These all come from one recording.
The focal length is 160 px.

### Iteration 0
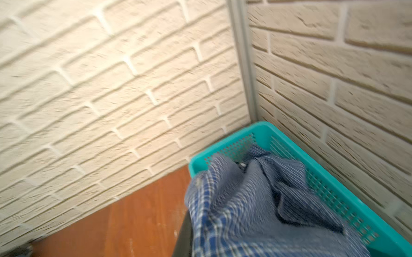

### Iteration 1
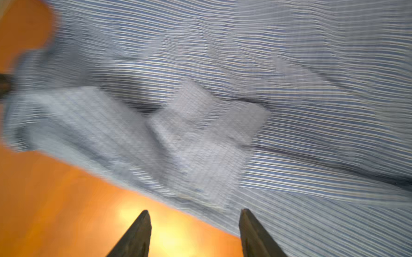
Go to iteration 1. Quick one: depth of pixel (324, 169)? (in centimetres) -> Roughly 23.2 cm
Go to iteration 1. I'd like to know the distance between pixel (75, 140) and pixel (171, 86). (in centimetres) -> Roughly 17.4 cm
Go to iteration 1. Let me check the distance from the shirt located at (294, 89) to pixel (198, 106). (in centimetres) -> Roughly 14.9 cm
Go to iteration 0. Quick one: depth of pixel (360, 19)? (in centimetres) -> Roughly 18.6 cm
